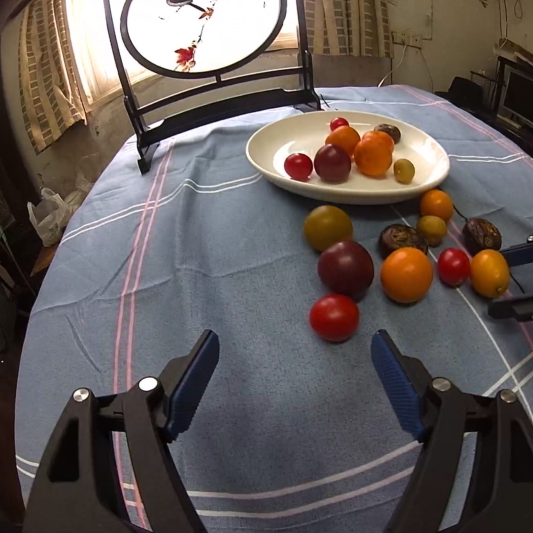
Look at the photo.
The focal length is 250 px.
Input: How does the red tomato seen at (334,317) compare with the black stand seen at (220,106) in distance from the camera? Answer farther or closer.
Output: Closer.
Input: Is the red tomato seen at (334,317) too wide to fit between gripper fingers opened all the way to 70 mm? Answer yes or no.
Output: No.
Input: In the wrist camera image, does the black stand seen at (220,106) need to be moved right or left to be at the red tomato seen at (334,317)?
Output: Right.
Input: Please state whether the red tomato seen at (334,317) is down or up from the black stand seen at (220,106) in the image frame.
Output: Down.
